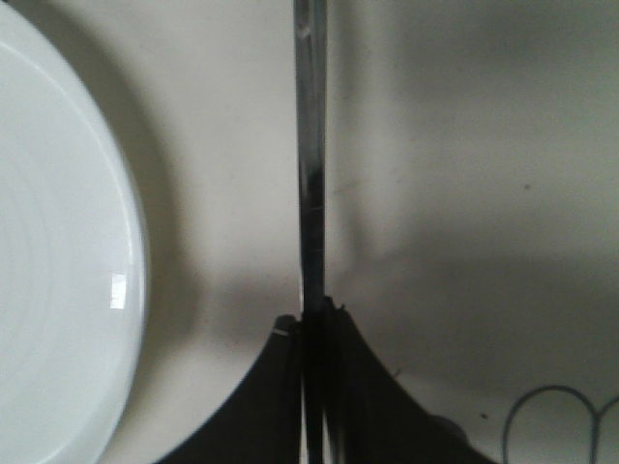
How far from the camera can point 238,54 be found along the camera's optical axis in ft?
0.472

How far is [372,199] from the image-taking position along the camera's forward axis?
14.1 centimetres

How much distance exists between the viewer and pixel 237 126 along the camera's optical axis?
0.145 meters

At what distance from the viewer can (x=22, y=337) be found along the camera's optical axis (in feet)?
0.507

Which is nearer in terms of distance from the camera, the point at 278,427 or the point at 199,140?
the point at 278,427

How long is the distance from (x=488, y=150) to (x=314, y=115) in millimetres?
51

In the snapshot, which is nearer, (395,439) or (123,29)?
(395,439)

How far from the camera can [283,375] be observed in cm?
8.5

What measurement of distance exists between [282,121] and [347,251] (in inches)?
1.72

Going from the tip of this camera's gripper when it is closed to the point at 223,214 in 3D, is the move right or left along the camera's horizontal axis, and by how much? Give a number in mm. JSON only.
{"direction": "left", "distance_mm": 29}

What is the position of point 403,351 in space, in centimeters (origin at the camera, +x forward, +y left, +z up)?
(14.2, -2.9, -3.9)

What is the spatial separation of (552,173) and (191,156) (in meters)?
0.105

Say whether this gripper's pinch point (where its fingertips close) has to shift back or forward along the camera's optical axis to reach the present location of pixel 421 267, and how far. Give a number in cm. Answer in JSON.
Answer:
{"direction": "forward", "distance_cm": 2.3}

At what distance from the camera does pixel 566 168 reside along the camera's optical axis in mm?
133

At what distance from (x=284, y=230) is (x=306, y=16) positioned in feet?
0.203

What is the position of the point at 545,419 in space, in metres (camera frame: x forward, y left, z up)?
(0.137, -0.068, -0.057)

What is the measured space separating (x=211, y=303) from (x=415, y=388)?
6.7cm

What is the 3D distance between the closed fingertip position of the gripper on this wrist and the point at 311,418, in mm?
17

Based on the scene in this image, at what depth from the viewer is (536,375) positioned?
0.137 m

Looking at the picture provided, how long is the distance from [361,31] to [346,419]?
10.7 centimetres

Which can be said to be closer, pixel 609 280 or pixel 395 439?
pixel 395 439

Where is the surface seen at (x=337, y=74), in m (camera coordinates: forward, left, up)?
(0.140, -0.009, 0.043)

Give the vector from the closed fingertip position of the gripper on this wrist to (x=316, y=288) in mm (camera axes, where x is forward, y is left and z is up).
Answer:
(2, 0, 15)

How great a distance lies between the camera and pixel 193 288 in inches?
5.90

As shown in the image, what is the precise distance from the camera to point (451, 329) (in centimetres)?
13.9
